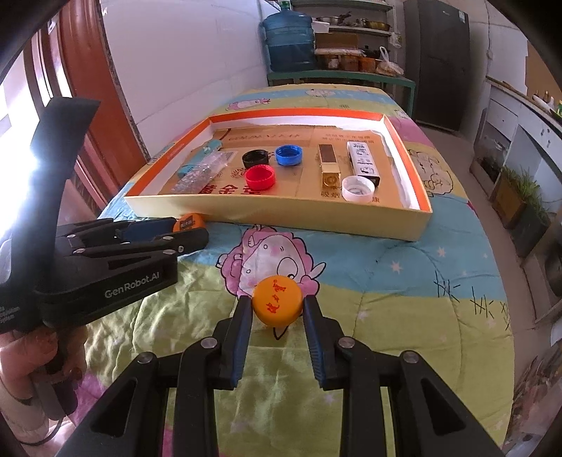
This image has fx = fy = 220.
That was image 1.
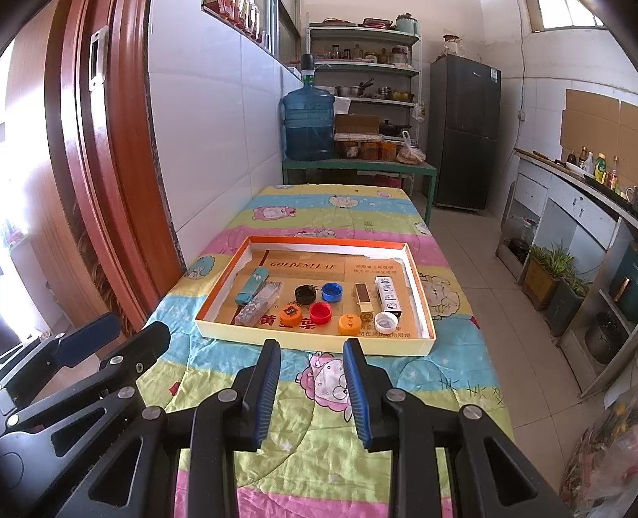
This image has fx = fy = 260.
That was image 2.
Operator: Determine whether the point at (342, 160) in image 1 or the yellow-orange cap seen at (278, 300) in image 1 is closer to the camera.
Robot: yellow-orange cap seen at (278, 300) in image 1
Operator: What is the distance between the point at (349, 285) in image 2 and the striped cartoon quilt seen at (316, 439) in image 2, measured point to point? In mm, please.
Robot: 243
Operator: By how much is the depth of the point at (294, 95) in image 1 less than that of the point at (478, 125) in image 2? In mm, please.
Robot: 1263
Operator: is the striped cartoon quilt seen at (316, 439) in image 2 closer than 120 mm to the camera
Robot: no
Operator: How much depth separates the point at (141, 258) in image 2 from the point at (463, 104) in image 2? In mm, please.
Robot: 1322
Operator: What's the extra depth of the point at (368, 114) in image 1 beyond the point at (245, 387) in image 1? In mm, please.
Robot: 160
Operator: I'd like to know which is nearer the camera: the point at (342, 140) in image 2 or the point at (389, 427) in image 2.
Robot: point at (389, 427) in image 2
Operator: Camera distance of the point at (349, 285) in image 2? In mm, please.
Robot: 402
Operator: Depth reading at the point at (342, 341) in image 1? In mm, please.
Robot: 77
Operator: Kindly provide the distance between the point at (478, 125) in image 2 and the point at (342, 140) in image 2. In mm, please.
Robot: 1495
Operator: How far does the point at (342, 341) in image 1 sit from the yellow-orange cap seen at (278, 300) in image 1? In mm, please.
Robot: 49
